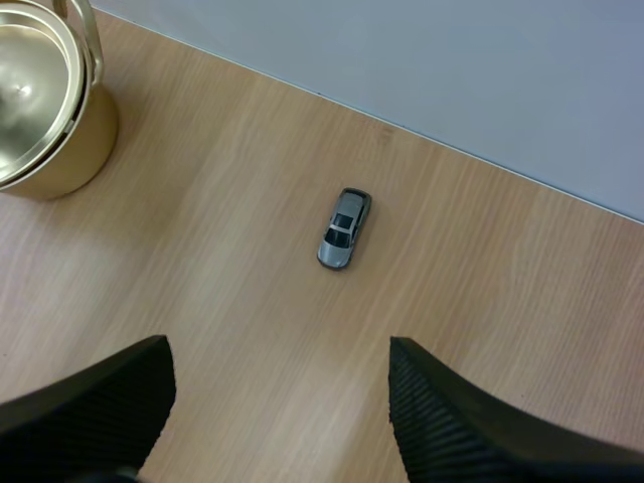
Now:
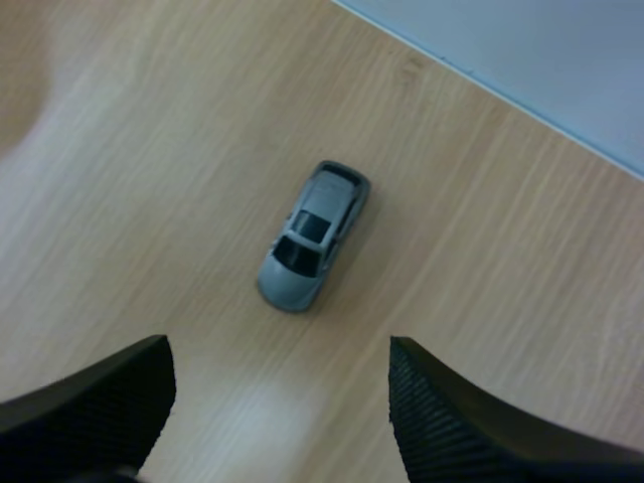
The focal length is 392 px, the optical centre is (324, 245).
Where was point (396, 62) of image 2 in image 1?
[378, 131]
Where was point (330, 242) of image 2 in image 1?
[354, 228]
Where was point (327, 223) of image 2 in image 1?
[351, 218]
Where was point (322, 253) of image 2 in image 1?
[350, 233]
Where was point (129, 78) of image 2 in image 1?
[232, 158]
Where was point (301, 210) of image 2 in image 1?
[337, 214]
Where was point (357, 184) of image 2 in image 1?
[364, 197]
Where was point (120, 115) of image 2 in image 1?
[229, 178]
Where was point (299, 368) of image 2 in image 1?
[345, 302]
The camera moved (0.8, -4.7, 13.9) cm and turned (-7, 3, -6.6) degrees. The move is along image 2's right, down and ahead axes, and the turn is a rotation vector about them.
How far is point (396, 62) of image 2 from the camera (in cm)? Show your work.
Same point in image 1: (378, 131)
Lens distortion: small
With the camera's turn undone = (378, 131) rotated by (7, -3, 6.6) degrees = (375, 84)
Shift in y = 84 − 62 = 22 px
Pixels from centre = 84 − 245 = -161 px
Depth = (focal length × move down − pixels from centre × move ahead) / shift = (392 × (-4.7) − (-161) × 13.9) / 22 = (-1842.4 − (-2237.9)) / 22 = 395.5 / 22 = 18.0 cm
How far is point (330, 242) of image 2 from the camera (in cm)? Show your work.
Same point in image 1: (354, 228)
Lens distortion: small
With the camera's turn undone = (354, 228) rotated by (7, -3, 6.6) degrees = (338, 182)
Shift in y = 182 − 242 = -60 px
Pixels from centre = 182 − 245 = -63 px
Depth = (focal length × move down − pixels from centre × move ahead) / shift = (392 × (-4.7) − (-63) × 13.9) / (-60) = (-1842.4 − (-875.7)) / (-60) = -966.7 / (-60) = 16.1 cm
